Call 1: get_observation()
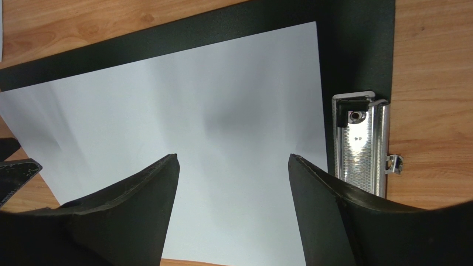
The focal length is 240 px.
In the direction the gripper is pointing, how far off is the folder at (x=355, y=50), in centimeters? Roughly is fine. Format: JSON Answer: {"answer_cm": 3}
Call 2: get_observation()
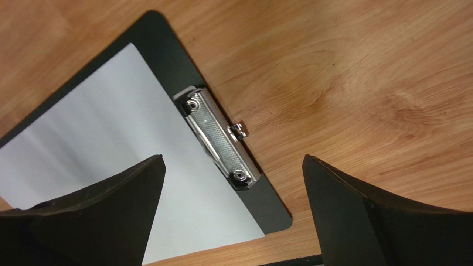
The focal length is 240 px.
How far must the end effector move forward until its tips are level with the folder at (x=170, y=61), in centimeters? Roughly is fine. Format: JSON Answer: {"answer_cm": 7}
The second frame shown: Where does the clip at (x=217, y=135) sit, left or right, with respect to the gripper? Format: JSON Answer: {"answer": "left"}
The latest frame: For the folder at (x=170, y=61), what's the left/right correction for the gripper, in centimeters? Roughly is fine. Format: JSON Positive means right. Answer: {"right_cm": -5}
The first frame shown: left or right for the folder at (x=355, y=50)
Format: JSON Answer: {"answer": "right"}
